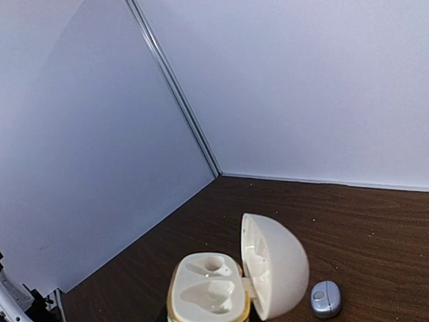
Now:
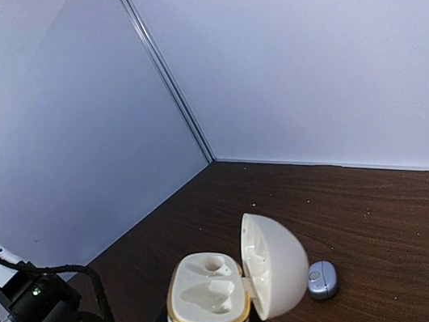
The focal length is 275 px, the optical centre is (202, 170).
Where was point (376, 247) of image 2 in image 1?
[380, 268]
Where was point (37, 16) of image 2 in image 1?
[48, 24]
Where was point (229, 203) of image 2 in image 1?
[235, 219]
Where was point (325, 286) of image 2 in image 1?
[329, 306]
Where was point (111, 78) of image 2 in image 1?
[120, 89]
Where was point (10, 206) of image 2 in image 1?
[16, 213]
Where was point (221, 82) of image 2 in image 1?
[230, 97]
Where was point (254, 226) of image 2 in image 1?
on the gripper
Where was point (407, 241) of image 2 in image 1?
[410, 263]
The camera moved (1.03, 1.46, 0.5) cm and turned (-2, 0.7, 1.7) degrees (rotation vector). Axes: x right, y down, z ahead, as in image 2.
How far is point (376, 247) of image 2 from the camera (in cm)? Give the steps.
Match in image 1: (380, 268)
Lens distortion: too large to triangulate
Depth ≈ 36.3 cm
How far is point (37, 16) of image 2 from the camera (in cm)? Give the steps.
Match in image 1: (48, 24)
Lens distortion: too large to triangulate
Depth ≈ 67.6 cm
